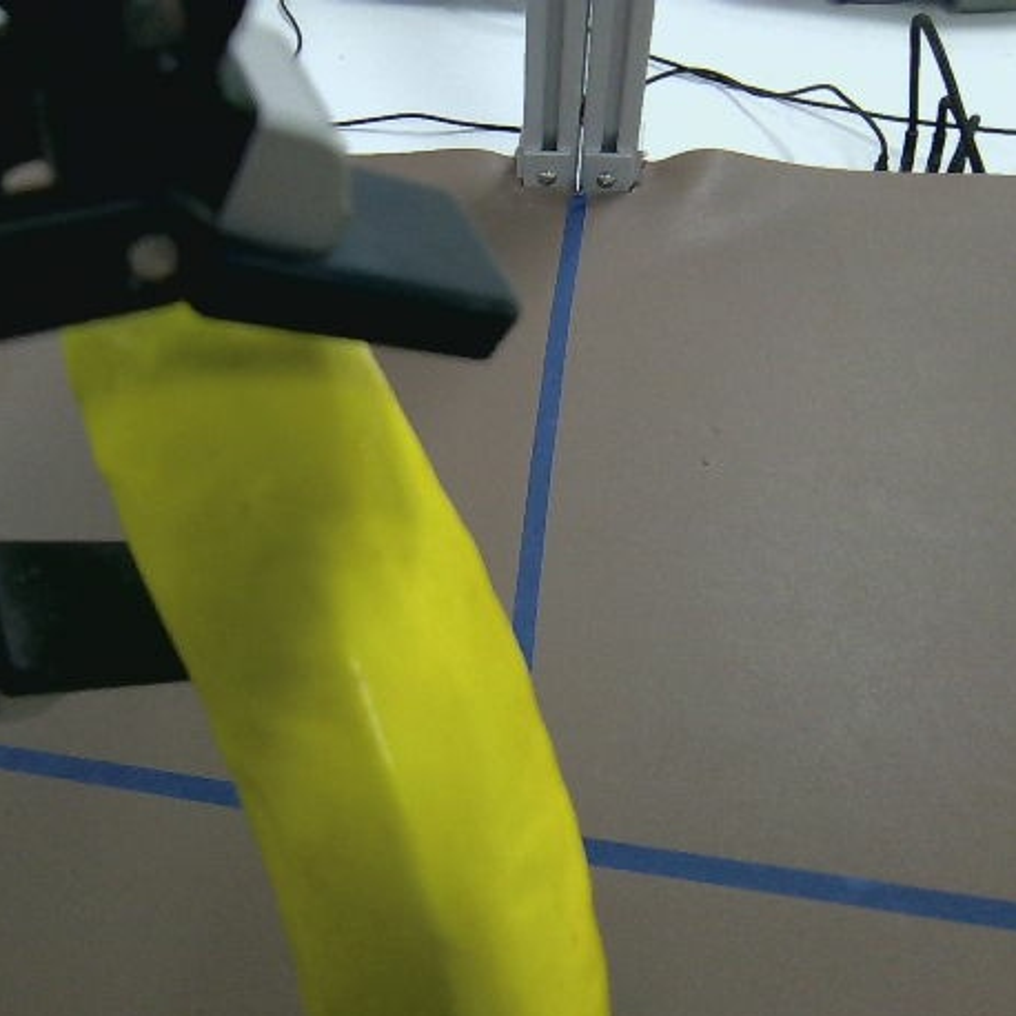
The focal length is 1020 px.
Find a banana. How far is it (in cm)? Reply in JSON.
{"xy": [307, 553], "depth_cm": 11.7}
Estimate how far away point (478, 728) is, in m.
0.12
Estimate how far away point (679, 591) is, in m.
0.44
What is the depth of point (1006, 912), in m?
0.35
